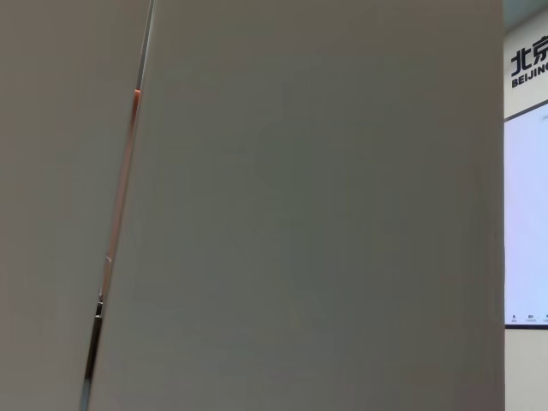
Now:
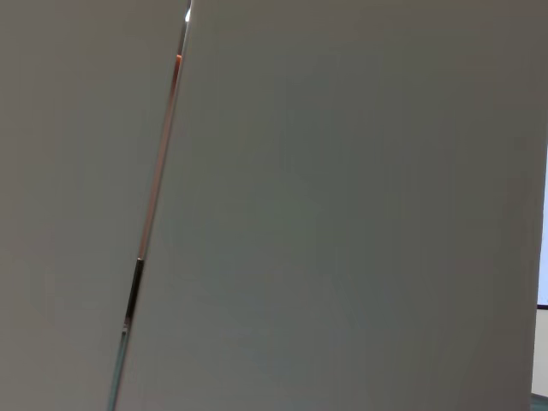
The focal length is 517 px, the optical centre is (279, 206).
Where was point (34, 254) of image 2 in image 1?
out of view
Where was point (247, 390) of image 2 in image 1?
out of view
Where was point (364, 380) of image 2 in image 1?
out of view
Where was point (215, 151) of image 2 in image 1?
[177, 185]
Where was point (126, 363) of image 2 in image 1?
out of view
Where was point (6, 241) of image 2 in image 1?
out of view
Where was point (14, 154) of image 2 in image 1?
out of view
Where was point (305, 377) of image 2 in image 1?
out of view
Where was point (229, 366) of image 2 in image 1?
out of view
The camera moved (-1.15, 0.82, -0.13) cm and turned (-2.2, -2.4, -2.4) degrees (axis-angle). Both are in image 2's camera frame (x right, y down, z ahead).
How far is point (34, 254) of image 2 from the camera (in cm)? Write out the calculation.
In image 1: out of view, so can't triangulate
Depth ≈ 38.5 cm
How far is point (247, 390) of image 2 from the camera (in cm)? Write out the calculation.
In image 1: out of view, so can't triangulate
Depth ≈ 42.8 cm
